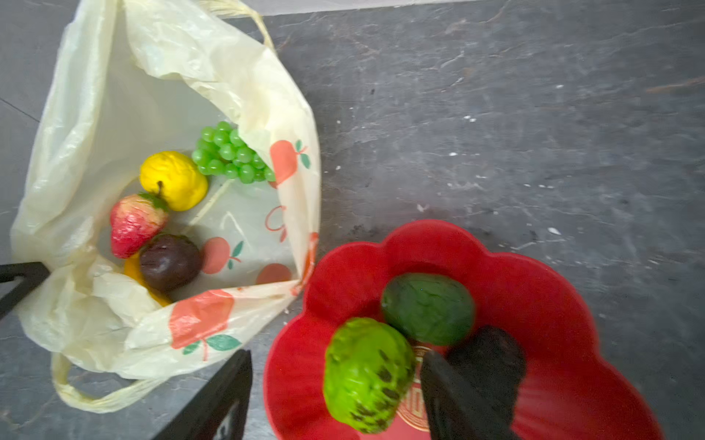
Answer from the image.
- How far off are the gripper fingertips from the bumpy green fruit at pixel (368, 375)?
A) 7.8 inches
B) 3.5 inches
- B) 3.5 inches
